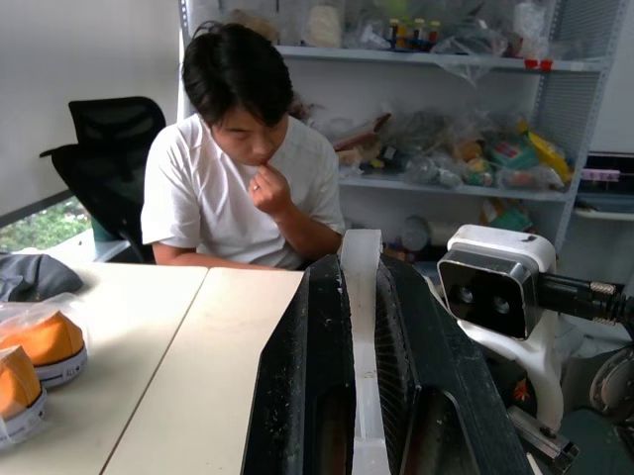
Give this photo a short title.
Robot Gripper at the Worktable
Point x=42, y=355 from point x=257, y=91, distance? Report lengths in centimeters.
roughly 51.7 cm
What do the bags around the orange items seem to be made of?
They seem to be made of clear plastic.
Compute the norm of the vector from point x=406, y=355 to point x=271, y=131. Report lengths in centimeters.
roughly 75.2 cm
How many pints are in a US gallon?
There are 8 US pints in a US gallon.
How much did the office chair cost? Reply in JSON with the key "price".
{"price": "can't tell from the photo"}
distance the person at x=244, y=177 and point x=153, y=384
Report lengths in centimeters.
roughly 54.4 cm
